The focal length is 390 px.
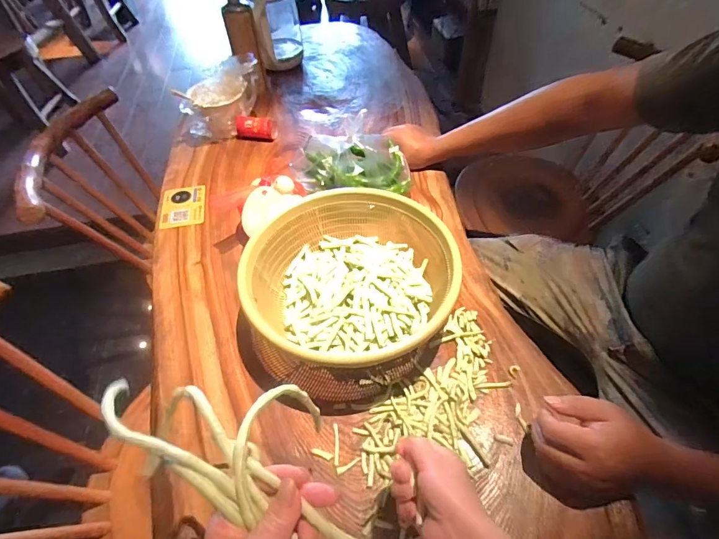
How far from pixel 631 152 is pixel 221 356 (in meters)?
1.143

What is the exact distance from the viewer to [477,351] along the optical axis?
597 millimetres

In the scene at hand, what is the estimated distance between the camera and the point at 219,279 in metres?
0.720

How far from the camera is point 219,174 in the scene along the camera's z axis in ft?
3.010

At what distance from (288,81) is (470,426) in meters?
1.145

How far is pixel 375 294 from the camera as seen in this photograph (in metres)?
0.593

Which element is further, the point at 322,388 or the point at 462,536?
the point at 322,388

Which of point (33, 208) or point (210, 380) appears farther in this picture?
point (33, 208)

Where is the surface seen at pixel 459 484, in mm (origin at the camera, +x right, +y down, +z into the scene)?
(87, 188, 341)

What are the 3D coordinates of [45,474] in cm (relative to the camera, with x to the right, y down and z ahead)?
(-90.9, 59.3, 112.7)

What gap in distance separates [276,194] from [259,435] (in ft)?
1.350

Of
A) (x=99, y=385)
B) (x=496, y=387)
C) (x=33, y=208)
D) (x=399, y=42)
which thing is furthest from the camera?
(x=399, y=42)

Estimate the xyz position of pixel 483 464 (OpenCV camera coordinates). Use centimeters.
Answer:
(15.9, 25.2, 50.3)

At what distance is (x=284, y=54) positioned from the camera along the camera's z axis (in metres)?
1.254

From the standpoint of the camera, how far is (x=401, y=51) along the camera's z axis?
223.5cm

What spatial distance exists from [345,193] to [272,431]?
39.0 cm

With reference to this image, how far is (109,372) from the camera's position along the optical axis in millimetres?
1556

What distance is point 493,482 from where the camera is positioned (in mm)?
492

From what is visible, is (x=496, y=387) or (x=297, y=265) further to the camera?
(x=297, y=265)

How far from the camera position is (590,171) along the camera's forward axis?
1.168m

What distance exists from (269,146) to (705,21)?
1077 mm

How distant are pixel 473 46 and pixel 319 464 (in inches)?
82.66

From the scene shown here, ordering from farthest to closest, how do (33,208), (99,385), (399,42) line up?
(399,42), (99,385), (33,208)
